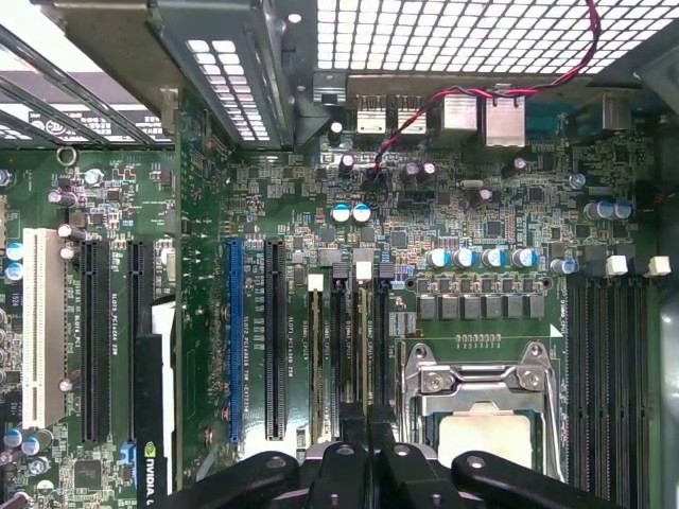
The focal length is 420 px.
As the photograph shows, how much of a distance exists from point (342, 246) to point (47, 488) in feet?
0.574

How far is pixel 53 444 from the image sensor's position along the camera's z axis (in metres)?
0.191

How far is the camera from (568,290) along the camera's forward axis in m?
0.201

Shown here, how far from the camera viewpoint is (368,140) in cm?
19.2

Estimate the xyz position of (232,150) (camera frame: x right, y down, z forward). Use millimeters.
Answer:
(-47, -50, 188)

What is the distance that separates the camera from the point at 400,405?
19.5 centimetres

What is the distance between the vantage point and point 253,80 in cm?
12.4

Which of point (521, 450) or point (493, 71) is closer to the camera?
point (493, 71)

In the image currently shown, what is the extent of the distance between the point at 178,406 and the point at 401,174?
133 mm

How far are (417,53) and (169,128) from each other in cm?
9.0

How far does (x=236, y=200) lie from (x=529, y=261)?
139 millimetres

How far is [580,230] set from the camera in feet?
0.663

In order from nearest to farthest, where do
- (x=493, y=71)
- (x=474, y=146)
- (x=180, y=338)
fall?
(x=180, y=338) → (x=493, y=71) → (x=474, y=146)

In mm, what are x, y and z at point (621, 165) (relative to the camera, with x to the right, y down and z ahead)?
(140, -47, 205)

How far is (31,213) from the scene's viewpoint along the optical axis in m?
0.191

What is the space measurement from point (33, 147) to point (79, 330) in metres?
0.087

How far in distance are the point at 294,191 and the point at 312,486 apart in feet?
0.435

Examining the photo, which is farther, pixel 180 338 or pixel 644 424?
pixel 644 424

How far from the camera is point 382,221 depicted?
0.653ft

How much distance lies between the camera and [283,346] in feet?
0.637

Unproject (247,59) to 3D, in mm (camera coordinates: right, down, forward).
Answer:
(-24, -53, 111)

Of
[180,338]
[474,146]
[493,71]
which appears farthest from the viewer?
[474,146]

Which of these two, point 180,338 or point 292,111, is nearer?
point 180,338
